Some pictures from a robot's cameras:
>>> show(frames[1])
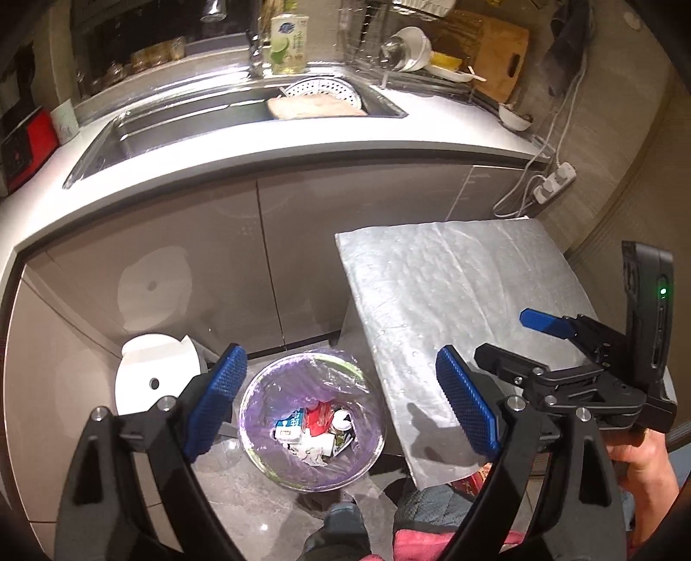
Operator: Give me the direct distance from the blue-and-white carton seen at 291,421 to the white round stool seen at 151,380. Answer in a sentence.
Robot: It comes to 37.5 cm.
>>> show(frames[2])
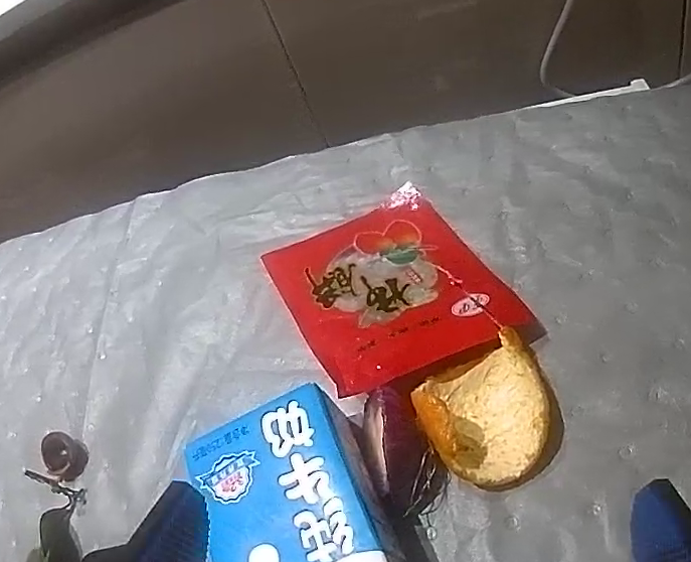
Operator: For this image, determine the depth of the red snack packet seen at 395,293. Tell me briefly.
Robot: 28.7 cm from the camera.
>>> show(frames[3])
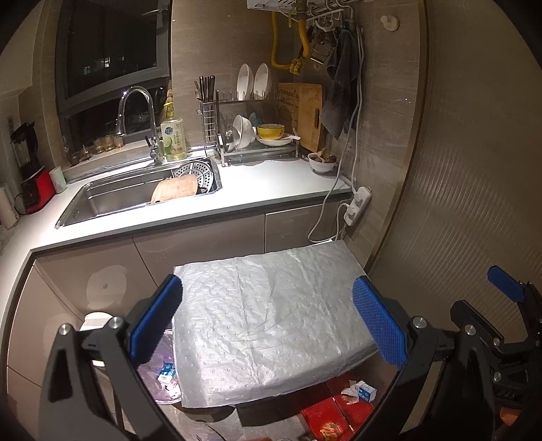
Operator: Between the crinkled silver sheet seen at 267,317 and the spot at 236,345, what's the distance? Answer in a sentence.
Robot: It comes to 10.9 cm.
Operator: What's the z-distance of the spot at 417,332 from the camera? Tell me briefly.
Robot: 6.1 cm or so.
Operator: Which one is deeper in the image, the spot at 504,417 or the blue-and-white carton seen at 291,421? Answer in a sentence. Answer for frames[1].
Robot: It would be the blue-and-white carton seen at 291,421.
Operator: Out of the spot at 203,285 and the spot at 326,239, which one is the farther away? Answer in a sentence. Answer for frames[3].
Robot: It would be the spot at 326,239.
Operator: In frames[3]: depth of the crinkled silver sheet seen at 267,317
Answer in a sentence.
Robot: It's 49.3 cm away.
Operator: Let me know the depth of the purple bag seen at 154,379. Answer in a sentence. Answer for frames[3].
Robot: That's 50.9 cm.
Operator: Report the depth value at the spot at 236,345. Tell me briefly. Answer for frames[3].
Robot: About 42.8 cm from the camera.
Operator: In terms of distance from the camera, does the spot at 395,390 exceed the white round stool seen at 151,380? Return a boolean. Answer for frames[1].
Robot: False
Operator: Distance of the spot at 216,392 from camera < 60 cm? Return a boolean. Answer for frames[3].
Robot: True
